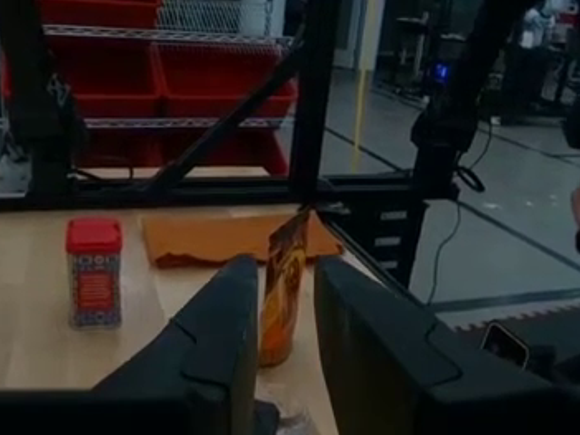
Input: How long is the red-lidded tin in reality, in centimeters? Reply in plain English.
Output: About 9.2 cm.
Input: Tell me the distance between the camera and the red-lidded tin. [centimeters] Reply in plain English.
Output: Estimated at 45.6 cm.
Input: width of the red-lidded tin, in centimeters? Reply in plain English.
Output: Something like 4.0 cm.
